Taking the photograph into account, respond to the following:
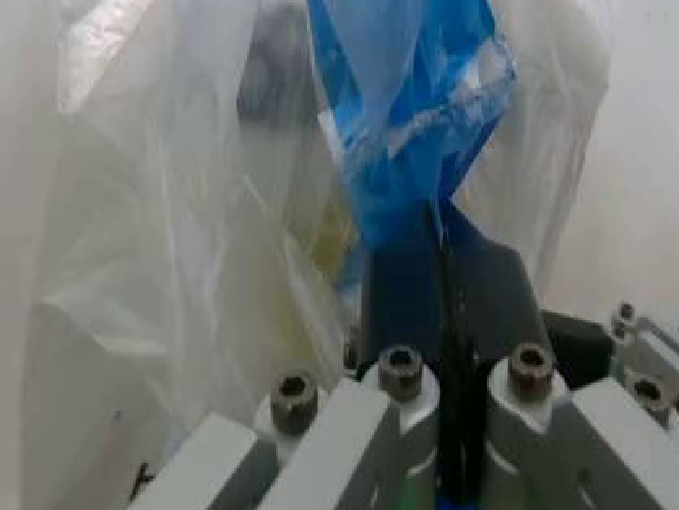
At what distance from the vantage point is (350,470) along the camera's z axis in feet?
0.226

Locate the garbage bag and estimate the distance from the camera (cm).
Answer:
(408, 52), 11.5 cm

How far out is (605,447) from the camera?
0.217ft

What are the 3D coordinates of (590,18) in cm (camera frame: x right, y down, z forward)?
(16.2, -11.4, 32.1)

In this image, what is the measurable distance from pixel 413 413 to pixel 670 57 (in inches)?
17.45

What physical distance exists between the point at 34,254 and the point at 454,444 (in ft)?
0.999

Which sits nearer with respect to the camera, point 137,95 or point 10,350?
point 137,95

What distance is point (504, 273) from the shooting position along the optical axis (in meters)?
0.109

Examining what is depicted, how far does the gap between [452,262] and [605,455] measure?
5.1 cm

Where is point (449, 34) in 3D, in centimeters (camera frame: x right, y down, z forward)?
(2.5, -3.7, 11.4)

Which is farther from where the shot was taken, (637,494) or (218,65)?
(218,65)

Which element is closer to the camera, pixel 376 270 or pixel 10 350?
pixel 376 270

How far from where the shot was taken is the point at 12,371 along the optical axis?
0.361 meters

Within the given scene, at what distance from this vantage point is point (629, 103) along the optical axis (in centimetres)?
42.0

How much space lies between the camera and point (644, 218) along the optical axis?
0.504m

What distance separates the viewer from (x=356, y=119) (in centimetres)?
12.2

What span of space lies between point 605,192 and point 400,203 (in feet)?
1.361

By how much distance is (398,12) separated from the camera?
0.375 feet
